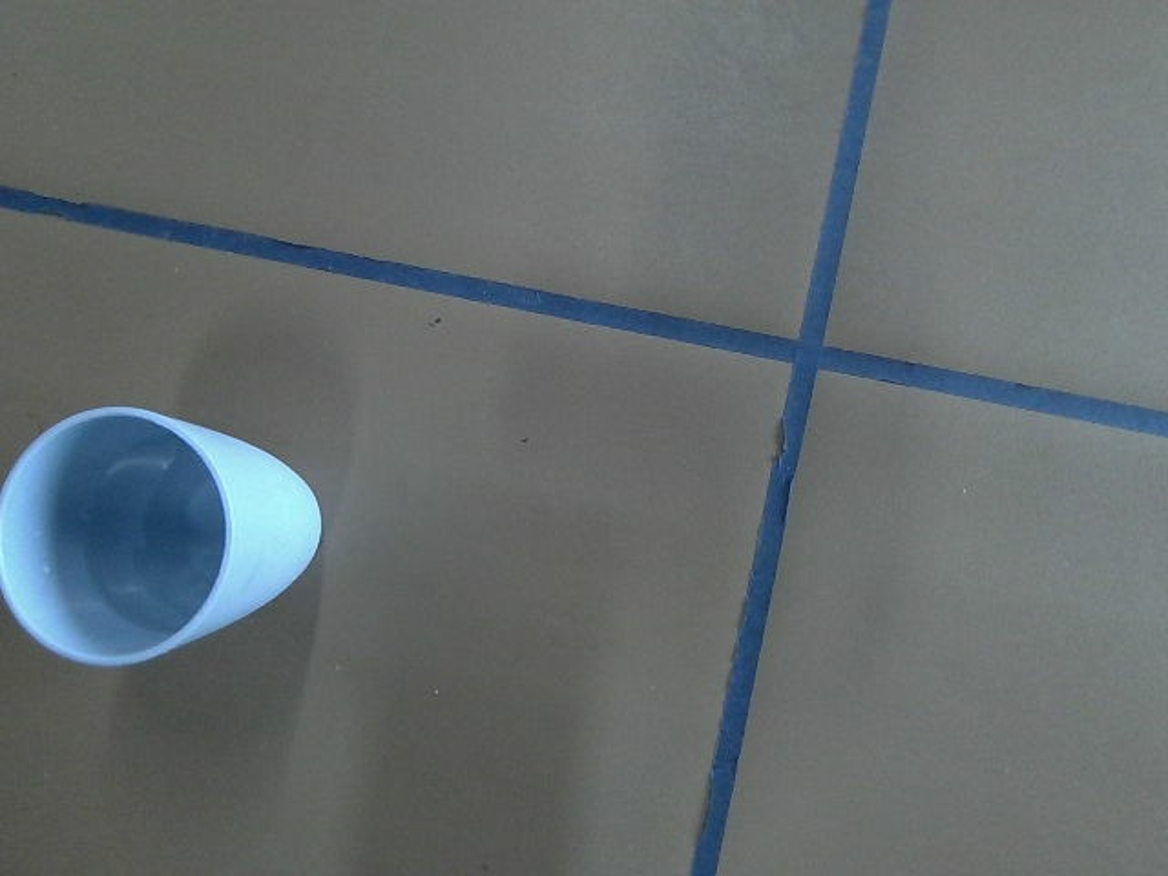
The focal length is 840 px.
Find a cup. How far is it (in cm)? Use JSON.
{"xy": [152, 528], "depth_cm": 33.6}
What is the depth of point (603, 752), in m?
0.347
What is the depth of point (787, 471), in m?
0.352
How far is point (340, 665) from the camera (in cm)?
35.7
